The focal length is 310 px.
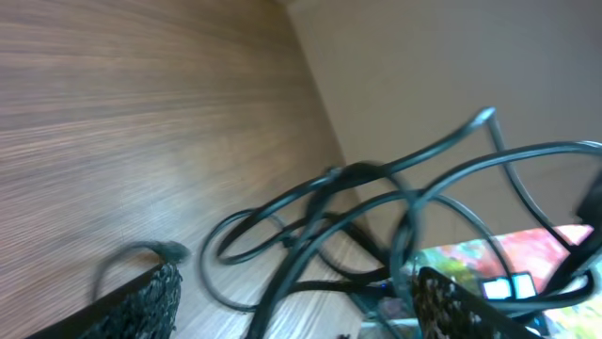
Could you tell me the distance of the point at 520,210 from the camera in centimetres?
76.2

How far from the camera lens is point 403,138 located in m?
0.815

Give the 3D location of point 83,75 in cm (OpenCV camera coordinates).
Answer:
(-21.7, -9.4, 29.9)

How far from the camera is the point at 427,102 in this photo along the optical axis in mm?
770

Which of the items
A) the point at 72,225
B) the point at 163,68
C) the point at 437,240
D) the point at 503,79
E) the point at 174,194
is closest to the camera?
the point at 72,225

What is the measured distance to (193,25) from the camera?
46.5 cm

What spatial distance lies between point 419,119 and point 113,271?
2.414ft

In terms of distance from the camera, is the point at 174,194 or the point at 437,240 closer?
the point at 174,194

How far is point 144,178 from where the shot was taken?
32.6 cm

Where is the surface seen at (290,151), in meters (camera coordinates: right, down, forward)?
(-0.023, -0.039, 0.625)

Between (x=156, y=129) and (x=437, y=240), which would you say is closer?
(x=156, y=129)

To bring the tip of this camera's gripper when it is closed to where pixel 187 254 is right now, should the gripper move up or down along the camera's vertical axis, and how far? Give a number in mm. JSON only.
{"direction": "down", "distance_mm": 63}

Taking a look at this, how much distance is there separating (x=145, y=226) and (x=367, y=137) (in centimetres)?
65.5

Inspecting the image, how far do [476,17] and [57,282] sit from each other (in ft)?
2.820

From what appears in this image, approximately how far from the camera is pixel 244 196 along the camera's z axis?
463mm

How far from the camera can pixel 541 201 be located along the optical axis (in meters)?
0.738

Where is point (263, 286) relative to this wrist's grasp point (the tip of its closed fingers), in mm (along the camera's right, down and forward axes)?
(-54, 136, 348)

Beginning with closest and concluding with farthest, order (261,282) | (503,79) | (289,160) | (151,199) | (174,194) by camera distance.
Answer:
1. (151,199)
2. (174,194)
3. (261,282)
4. (289,160)
5. (503,79)

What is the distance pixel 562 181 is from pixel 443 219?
0.280m

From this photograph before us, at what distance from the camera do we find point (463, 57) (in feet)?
2.351

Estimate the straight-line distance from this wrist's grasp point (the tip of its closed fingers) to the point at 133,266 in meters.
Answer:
0.260

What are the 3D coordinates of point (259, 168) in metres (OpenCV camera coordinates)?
(-0.072, -0.004, 0.517)

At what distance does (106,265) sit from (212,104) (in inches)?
10.31

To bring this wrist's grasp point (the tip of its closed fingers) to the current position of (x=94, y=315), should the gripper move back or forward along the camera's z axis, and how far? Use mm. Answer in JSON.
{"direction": "back", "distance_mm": 36}

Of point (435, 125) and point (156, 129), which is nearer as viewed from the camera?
point (156, 129)

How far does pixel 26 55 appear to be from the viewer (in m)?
0.262
